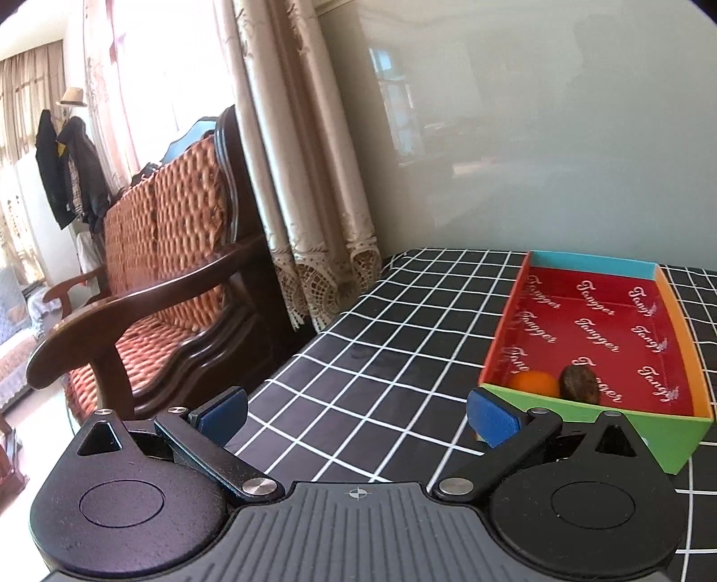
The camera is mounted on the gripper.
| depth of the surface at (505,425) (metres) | 0.098 |
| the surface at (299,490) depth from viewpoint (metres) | 0.060 |
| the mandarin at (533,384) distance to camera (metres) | 0.203 |
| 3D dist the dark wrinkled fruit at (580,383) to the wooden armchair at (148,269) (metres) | 1.279 |
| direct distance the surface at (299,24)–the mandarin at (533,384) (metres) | 0.659 |
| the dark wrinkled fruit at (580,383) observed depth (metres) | 0.195 |
